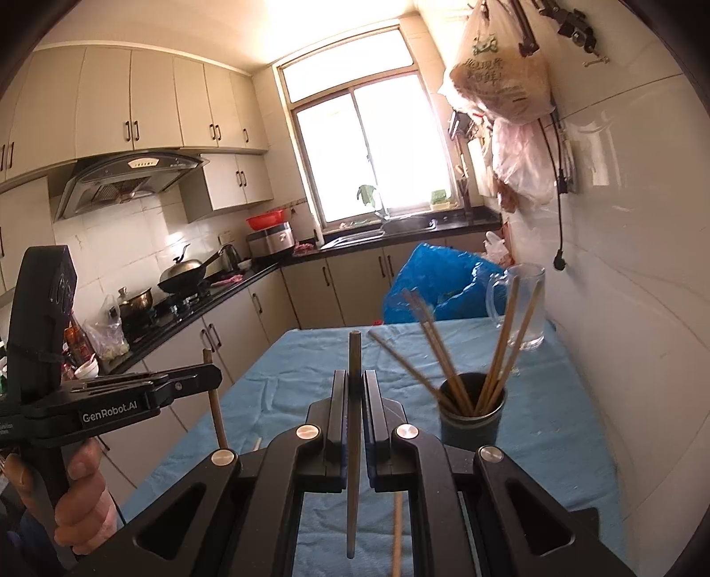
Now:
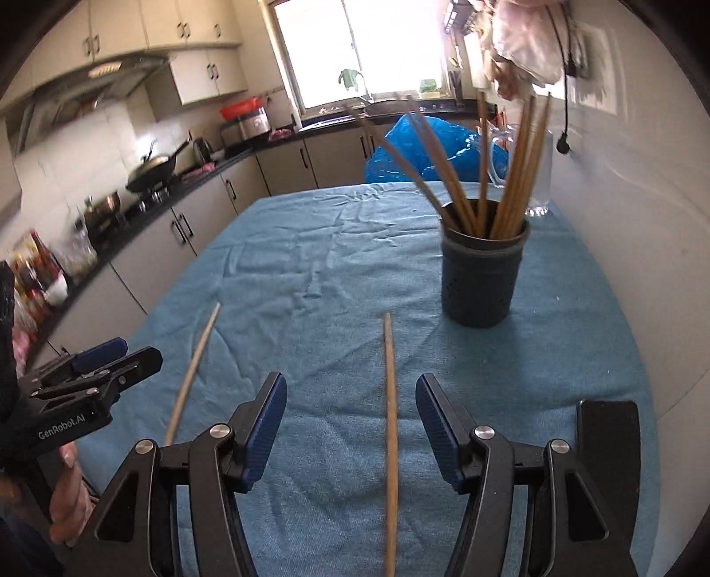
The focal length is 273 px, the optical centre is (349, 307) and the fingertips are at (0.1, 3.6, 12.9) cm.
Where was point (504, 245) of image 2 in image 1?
[485, 418]
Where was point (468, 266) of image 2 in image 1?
[458, 433]
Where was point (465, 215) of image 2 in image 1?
[458, 391]
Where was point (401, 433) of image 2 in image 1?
[404, 545]
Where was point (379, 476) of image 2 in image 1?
[387, 572]
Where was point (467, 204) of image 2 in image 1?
[459, 380]
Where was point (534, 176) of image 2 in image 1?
[518, 347]
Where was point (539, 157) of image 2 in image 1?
[524, 326]
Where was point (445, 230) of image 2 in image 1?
[440, 409]
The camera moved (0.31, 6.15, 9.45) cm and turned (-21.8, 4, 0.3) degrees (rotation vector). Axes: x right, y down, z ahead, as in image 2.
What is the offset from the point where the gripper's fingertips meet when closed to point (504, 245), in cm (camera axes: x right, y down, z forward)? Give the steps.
Match in image 1: (485, 418)
Lens distortion: too large to triangulate
Estimated depth ≈ 17.5 cm
Right of the camera ≈ 11.5 cm
Down from the camera ≈ -4.6 cm
From the fingertips = (right, down, depth) - fingertips = (11.5, -4.6, 17.5) - (0.1, 3.6, 12.9) = (11.4, -8.2, 4.6) cm
Between the fingers? no
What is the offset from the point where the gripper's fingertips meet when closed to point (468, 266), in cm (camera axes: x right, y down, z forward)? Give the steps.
Match in image 1: (458, 433)
Lens distortion: too large to triangulate
Estimated depth ≈ 20.1 cm
Right of the camera ≈ 9.5 cm
Down from the camera ≈ -3.2 cm
From the fingertips = (right, down, depth) - fingertips = (9.5, -3.2, 20.1) - (0.1, 3.6, 12.9) = (9.4, -6.8, 7.2) cm
Between the fingers? no
